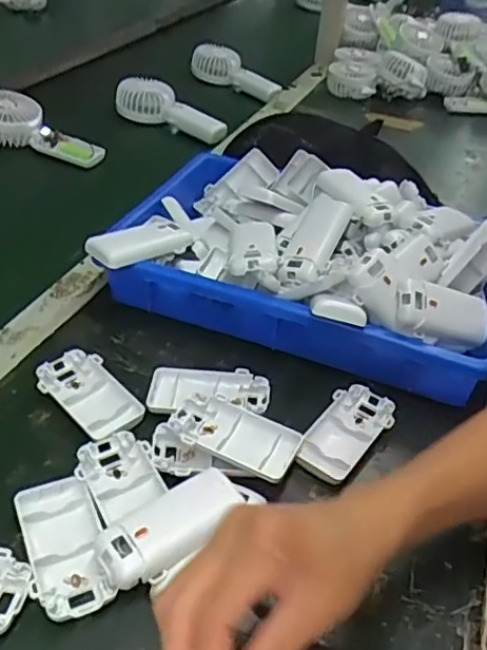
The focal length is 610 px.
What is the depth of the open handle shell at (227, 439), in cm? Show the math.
Opposite edges: (177, 409), (293, 461)
Physical size: about 9.3 cm
Apparent size = sqrt((293 - 177)^2 + (461 - 409)^2) = 127 px
Depth = focal length * physical size / apparent size = 610 * 9.3 / 127 = 44.7 cm
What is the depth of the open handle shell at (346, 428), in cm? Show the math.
Opposite edges: (374, 392), (314, 476)
Physical size: about 8.1 cm
Apparent size = sqrt((374 - 314)^2 + (476 - 392)^2) = 103 px
Depth = focal length * physical size / apparent size = 610 * 8.1 / 103 = 48.0 cm
